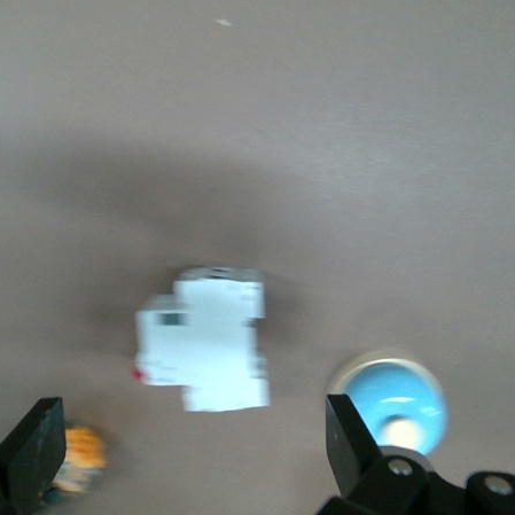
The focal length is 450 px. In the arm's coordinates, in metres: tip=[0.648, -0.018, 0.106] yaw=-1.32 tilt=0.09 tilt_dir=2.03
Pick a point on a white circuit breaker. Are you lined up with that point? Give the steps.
White circuit breaker: pixel (205, 341)
Going straight down, the gripper lands at: (215, 329)
Gap right in the picture ≈ -0.005 m
Gap up in the picture ≈ -0.007 m
Picture right, in the arm's axes = (cos(yaw), sin(yaw)) = (cos(-1.32), sin(-1.32)) = (0.248, -0.969)
Picture up, in the arm's axes = (-sin(yaw), cos(yaw)) = (0.969, 0.248)
Move = gap right * picture right + gap up * picture up = -0.005 * (0.248, -0.969) + (-0.007) * (0.969, 0.248) = (-0.008, 0.003) m
New position = tip + move = (0.648, -0.018) + (-0.008, 0.003) = (0.640, -0.015) m
Distance to move = sqrt((-0.008)^2 + 0.003^2) = 0.009 m
Lined up (within 0.02 m)? 0.009 < 0.02, so yes
